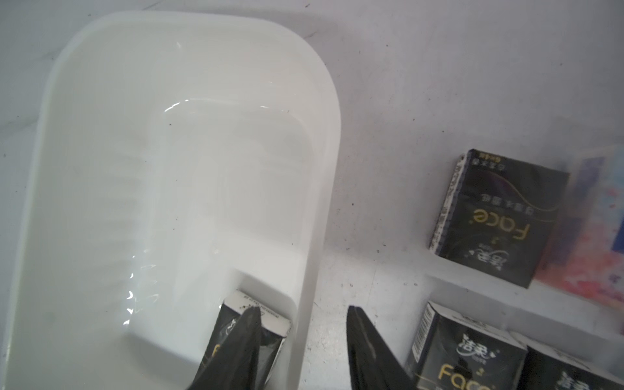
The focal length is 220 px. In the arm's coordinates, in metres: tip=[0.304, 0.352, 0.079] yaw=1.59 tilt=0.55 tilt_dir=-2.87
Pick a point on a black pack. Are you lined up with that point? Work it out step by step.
Black pack: pixel (274, 332)
Going straight down, the gripper lands at: (319, 278)
Error right in the image ≈ -0.028 m
Error up in the image ≈ -0.027 m
Image right, in the arm's axes = (cos(yaw), sin(yaw)) = (cos(1.59), sin(1.59)) = (-0.019, 1.000)
Image up, in the arm's axes = (-sin(yaw), cos(yaw)) = (-1.000, -0.019)
Move = error right · image right + error up · image up = -0.028 · (-0.019, 1.000) + (-0.027) · (-1.000, -0.019) = (0.028, -0.027) m
New position = tip + move = (0.304, 0.352) + (0.028, -0.027) = (0.332, 0.325) m
Distance to move = √(0.028² + (-0.027)²) = 0.039 m
Lined up (within 0.02 m)? 0.039 ≥ 0.02, so no
